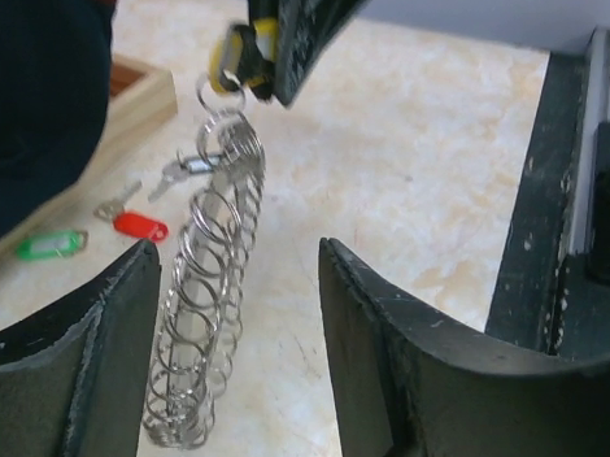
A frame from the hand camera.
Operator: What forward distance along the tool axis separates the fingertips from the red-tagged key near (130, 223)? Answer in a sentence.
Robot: Along the gripper's pointing direction, the red-tagged key near (130, 223) lies ahead of the fingertips by 16cm.
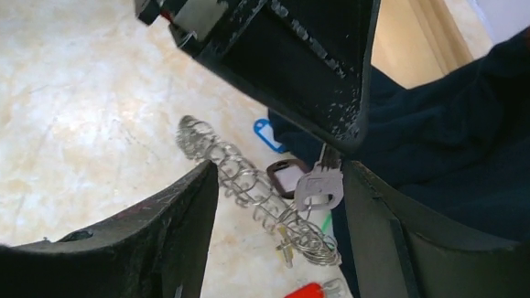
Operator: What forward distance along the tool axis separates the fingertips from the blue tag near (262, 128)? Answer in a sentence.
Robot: Along the gripper's pointing direction, the blue tag near (262, 128) lies ahead of the fingertips by 19cm.
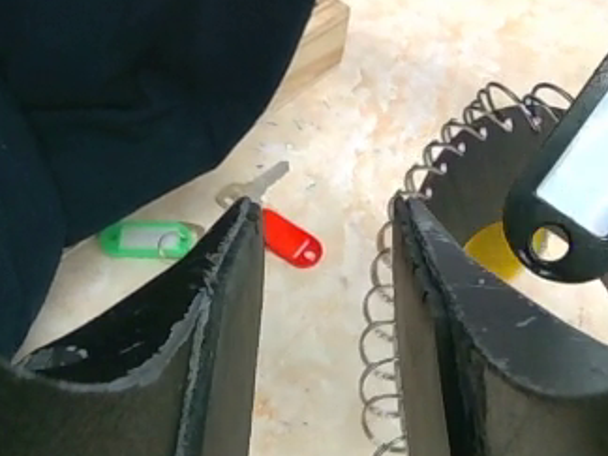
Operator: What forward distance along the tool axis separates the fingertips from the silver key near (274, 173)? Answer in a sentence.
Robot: Along the gripper's pointing direction, the silver key near (274, 173) lies ahead of the fingertips by 19cm.
